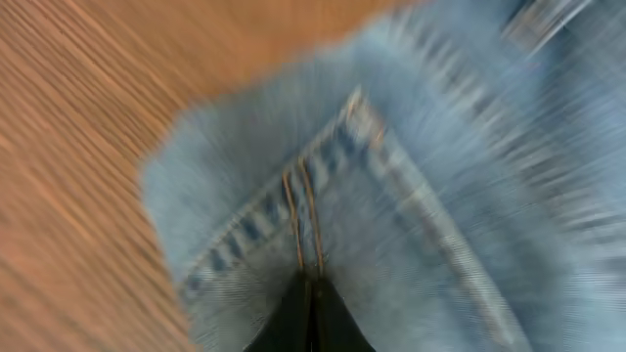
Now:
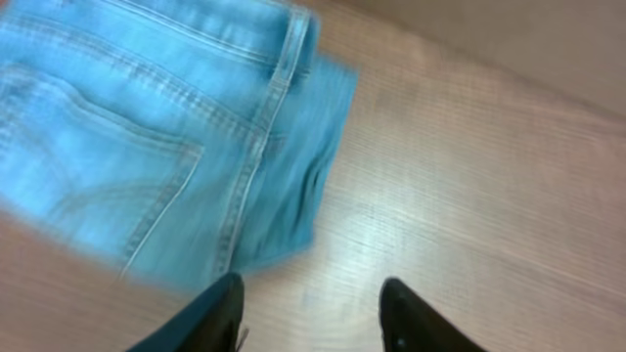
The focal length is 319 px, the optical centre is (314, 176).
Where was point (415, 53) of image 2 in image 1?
out of view
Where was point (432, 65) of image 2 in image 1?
out of view
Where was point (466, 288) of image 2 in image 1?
out of view
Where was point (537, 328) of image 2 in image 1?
out of view
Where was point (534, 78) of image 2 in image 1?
out of view
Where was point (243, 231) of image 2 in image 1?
out of view
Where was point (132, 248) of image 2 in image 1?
out of view
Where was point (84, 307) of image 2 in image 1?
out of view
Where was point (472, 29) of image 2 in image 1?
out of view
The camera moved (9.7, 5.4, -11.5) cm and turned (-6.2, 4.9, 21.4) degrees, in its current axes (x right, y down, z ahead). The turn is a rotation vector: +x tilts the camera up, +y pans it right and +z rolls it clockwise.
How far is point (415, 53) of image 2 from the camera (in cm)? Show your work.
Same point in image 1: out of view, so can't triangulate
Depth by eye ≈ 29.2 cm
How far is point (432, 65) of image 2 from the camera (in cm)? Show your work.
Same point in image 1: out of view, so can't triangulate
Depth by eye ≈ 29.2 cm
